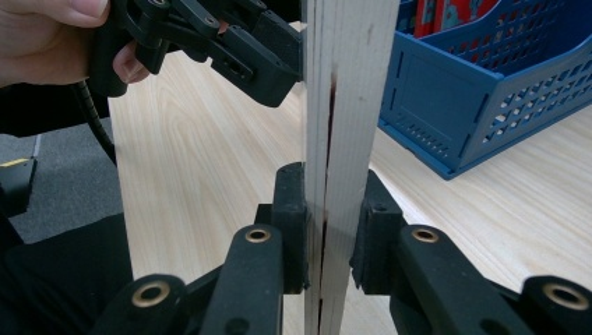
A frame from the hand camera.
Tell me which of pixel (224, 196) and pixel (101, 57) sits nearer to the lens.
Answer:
pixel (101, 57)
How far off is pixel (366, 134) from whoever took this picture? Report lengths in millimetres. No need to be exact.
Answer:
69
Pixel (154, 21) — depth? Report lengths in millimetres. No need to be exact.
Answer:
127
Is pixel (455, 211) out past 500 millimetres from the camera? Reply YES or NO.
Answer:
NO
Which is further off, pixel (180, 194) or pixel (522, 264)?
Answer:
pixel (180, 194)
